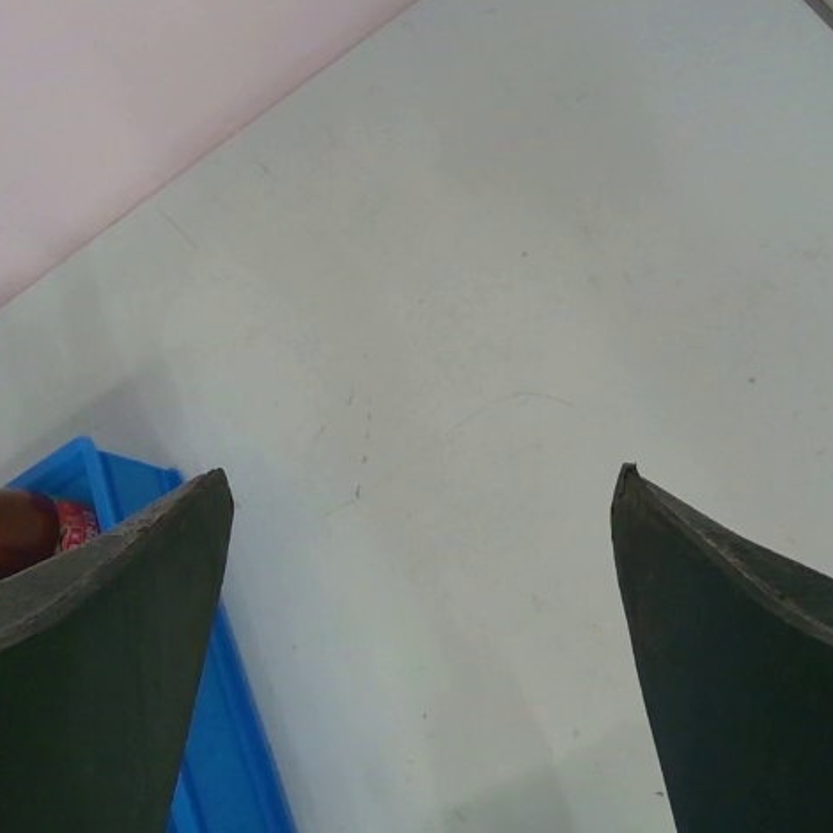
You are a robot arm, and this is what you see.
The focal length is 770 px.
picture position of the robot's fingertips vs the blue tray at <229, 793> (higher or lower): higher
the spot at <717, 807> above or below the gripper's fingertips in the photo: below
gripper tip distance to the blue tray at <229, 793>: 0.33 m
